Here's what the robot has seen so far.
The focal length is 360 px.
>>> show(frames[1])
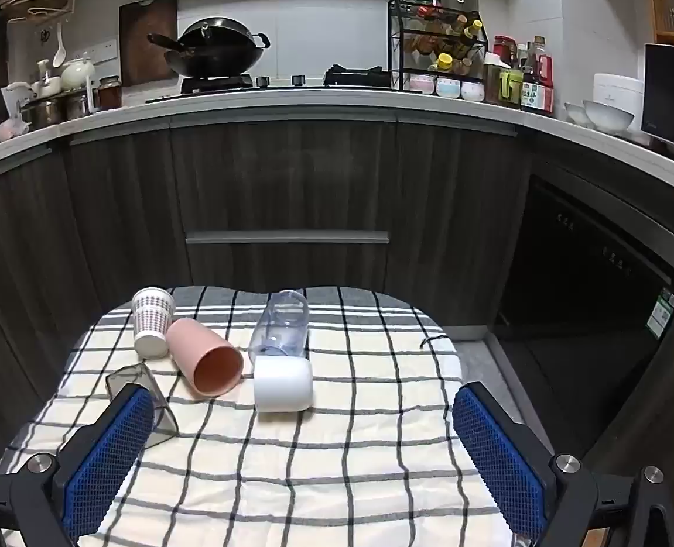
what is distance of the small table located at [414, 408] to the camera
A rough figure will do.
427 millimetres
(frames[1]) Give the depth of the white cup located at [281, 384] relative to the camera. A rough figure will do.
385 millimetres
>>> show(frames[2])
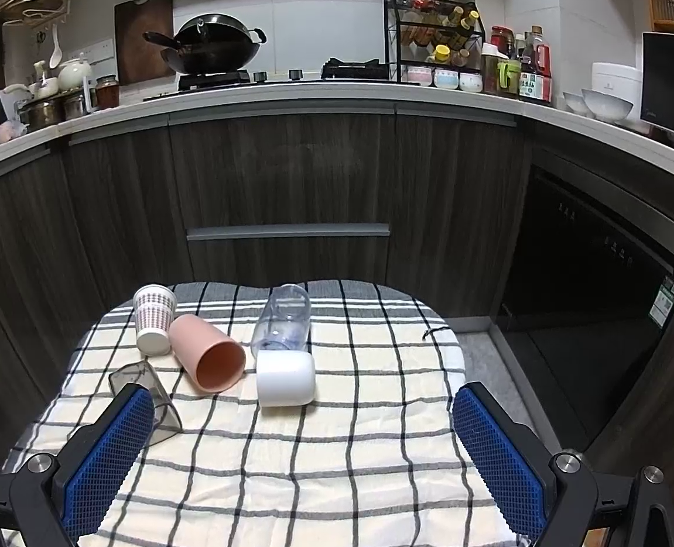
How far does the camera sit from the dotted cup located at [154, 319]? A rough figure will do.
472 millimetres
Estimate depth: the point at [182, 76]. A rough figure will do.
979 millimetres
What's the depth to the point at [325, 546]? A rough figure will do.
264 millimetres
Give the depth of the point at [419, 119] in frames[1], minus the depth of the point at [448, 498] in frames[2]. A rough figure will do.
569 millimetres
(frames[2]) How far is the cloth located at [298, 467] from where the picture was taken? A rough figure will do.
344 millimetres
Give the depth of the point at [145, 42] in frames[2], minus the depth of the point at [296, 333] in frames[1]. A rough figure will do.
648 millimetres
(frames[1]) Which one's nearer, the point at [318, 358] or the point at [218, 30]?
the point at [318, 358]
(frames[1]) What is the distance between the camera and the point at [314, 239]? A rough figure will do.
1028 millimetres
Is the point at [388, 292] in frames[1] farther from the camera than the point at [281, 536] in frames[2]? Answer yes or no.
yes
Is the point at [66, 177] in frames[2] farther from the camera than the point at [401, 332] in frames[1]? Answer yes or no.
yes
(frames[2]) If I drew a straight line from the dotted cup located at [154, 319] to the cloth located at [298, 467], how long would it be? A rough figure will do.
294 millimetres
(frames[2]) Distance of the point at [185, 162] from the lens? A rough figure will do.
895 millimetres
